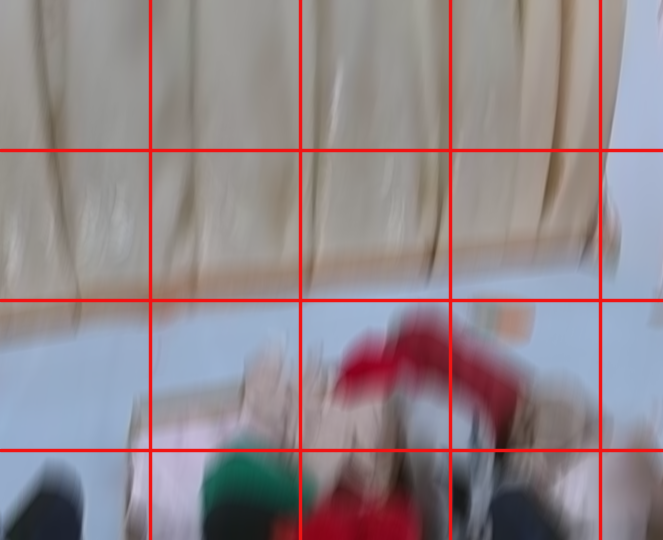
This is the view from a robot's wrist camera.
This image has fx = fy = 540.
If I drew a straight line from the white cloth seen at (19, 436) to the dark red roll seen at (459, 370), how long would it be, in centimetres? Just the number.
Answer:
36.5
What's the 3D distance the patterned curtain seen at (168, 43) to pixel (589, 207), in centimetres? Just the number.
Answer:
72.0
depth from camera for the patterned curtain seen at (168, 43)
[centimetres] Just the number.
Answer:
59.2
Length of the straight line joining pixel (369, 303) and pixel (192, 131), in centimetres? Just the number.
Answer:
30.8
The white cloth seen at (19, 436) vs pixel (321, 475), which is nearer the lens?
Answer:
pixel (321, 475)
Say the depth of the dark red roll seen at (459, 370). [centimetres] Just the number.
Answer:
36.2
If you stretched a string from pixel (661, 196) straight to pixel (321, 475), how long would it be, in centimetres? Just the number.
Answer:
106.6
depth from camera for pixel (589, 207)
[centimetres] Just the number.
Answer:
86.1
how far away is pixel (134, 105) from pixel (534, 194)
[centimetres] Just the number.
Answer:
60.1
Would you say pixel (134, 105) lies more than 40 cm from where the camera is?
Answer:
yep
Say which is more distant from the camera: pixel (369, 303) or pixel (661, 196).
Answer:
pixel (661, 196)
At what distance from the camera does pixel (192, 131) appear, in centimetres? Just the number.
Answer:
62.7
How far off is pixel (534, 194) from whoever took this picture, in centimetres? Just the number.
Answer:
80.6
